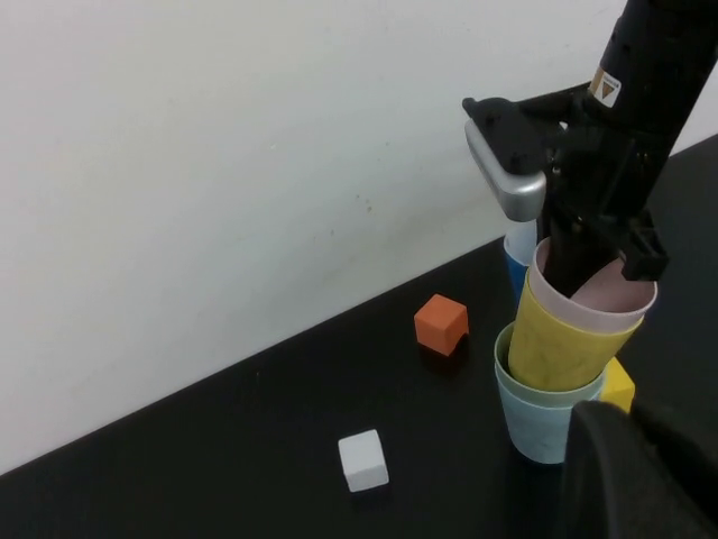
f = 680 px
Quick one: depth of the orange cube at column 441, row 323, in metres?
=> 0.645 m
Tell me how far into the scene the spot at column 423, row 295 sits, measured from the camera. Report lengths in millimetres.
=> 739 mm
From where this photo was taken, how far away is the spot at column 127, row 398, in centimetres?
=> 65.8 cm
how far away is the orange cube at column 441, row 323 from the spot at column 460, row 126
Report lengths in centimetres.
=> 19.8 cm
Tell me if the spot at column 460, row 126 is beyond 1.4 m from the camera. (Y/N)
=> N
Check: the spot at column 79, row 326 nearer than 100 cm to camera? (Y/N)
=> Y
